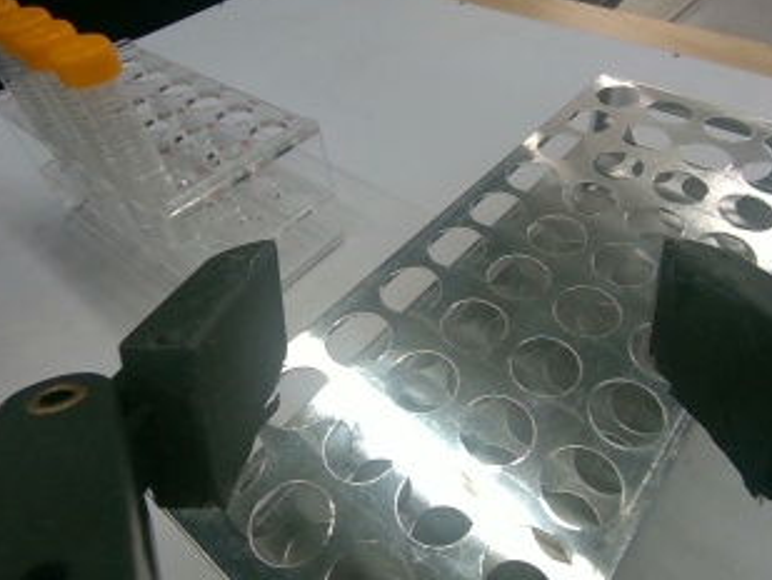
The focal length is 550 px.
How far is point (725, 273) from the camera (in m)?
0.08
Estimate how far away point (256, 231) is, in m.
0.26
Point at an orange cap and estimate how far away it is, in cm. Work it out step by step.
Location: (86, 61)
Endpoints: (59, 72), (114, 50)
Apparent size = √((114 − 59)² + (72 − 50)²) = 59 px
Actual size ≈ 2.0 cm
Distance = focal length × actual size / apparent size = 550 × 2.0 / 59 = 18.6 cm
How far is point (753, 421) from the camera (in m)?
0.08
